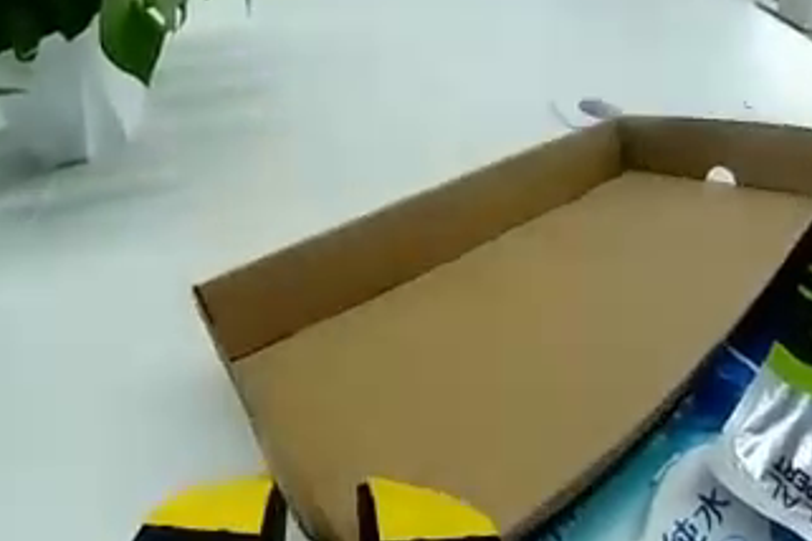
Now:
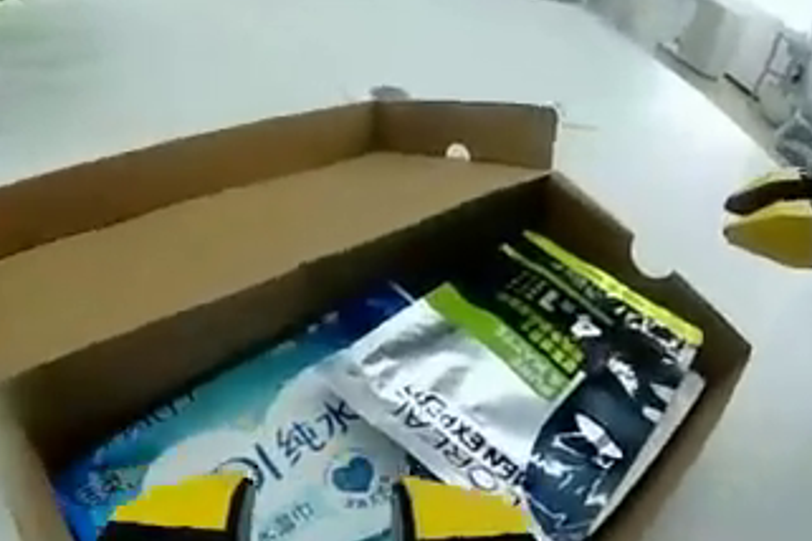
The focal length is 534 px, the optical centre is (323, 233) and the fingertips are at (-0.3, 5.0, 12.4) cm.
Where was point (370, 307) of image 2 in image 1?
[723, 380]
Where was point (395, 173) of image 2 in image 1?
[666, 204]
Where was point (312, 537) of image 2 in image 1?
out of view
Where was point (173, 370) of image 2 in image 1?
[565, 499]
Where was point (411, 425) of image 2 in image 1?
[788, 505]
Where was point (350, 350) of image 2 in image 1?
[723, 434]
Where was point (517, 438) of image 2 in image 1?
out of view
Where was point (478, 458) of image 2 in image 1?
out of view
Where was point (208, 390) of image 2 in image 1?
[591, 506]
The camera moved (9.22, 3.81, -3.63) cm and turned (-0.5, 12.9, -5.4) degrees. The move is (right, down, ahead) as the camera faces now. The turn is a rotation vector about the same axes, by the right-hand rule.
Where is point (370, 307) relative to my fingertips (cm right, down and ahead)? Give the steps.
In image 1: (723, 380)
Lens distortion: too large to triangulate
Depth by eye ~ 23.1 cm
Right of the camera = (x - centre x) * depth / focal length = (370 - 323) * 23.1 / 534 = 2.0 cm
Down from the camera = (y - centre y) * depth / focal length = (307 - 233) * 23.1 / 534 = 3.2 cm
Offset = (right, down, depth) - fingertips = (2.0, 3.2, 23.1) - (-0.3, 5.0, 12.4) = (2.3, -1.8, 10.7) cm
Is that point where the fingertips would close? no
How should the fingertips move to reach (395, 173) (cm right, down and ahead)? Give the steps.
In image 1: (666, 204)
Lens distortion: too large to triangulate
Depth by eye ~ 32.0 cm
Right of the camera = (x - centre x) * depth / focal length = (395 - 323) * 32.0 / 534 = 4.3 cm
Down from the camera = (y - centre y) * depth / focal length = (173 - 233) * 32.0 / 534 = -3.6 cm
Offset = (right, down, depth) - fingertips = (4.3, -3.6, 32.0) - (-0.3, 5.0, 12.4) = (4.6, -8.6, 19.6) cm
Is that point where the fingertips would close? no
